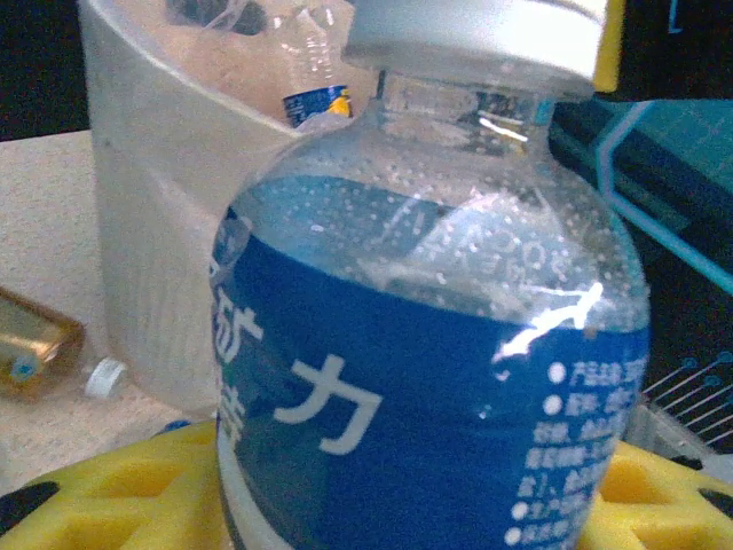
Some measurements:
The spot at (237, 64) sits 38.8 cm from the camera.
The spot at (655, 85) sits 17.1 cm from the camera.
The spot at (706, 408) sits 64.3 cm from the camera.
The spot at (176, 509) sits 6.1 cm from the camera.
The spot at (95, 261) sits 45.5 cm from the camera.
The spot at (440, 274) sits 4.2 cm from the camera.
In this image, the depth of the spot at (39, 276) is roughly 42.0 cm.
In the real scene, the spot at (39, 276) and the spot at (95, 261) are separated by 5.0 cm, point to point.
